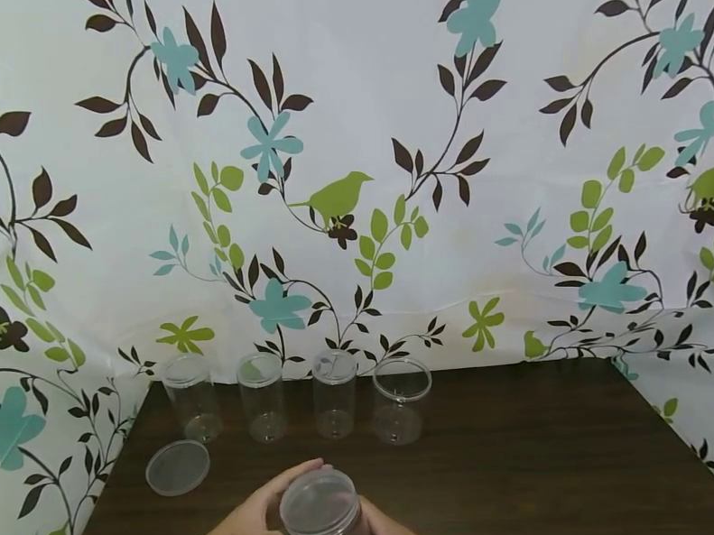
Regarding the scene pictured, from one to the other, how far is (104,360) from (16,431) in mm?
149

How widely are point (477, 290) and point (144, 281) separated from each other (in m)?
0.549

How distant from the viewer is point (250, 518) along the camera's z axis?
1.395 ft

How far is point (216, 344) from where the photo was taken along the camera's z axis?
0.773m

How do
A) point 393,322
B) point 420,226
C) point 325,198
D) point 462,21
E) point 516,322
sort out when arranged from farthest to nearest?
point 516,322, point 393,322, point 420,226, point 325,198, point 462,21

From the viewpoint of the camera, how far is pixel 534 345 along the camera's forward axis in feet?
2.868

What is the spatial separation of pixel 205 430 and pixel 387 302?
43.1cm

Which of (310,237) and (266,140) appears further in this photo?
(310,237)

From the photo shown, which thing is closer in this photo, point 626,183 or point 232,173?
point 232,173

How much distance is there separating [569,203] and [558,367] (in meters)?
0.488

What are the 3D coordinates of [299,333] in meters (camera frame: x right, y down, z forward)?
(-0.103, 0.132, 0.733)

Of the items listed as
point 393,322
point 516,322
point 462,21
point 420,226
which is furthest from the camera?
point 516,322

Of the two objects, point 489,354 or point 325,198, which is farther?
point 489,354

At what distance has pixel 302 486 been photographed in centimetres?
45.1

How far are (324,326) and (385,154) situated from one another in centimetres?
34.4

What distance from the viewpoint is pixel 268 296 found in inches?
26.22

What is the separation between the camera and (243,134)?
50.1cm

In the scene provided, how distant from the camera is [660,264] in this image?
2.254ft

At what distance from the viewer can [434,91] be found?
1.677ft

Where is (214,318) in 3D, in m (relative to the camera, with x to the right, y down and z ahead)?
(-0.263, 0.105, 0.747)

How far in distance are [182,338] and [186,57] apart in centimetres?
51.2

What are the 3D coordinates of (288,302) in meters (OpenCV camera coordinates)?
(-0.114, 0.066, 0.682)

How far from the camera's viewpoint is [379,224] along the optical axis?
1.939 ft
